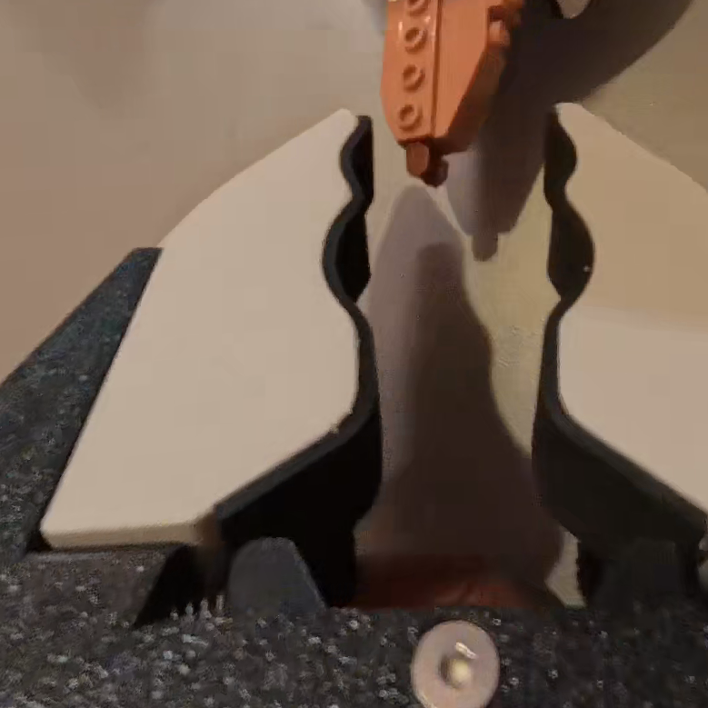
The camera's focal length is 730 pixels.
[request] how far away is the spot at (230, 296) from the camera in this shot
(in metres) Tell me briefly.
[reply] The z-distance from the camera to the spot at (230, 296) is 0.090 metres.
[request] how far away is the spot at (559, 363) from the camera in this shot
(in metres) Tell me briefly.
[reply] The z-distance from the camera to the spot at (559, 363) is 0.077 metres.
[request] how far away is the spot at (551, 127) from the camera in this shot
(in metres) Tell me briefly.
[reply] The z-distance from the camera to the spot at (551, 127) is 0.110 metres.
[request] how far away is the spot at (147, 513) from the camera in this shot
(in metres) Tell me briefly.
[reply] The z-distance from the camera to the spot at (147, 513) is 0.072 metres.
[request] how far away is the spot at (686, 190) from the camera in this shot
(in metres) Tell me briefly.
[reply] The z-distance from the camera to the spot at (686, 190) is 0.095 metres.
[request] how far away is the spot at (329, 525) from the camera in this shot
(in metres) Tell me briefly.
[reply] The z-distance from the camera to the spot at (329, 525) is 0.081 metres.
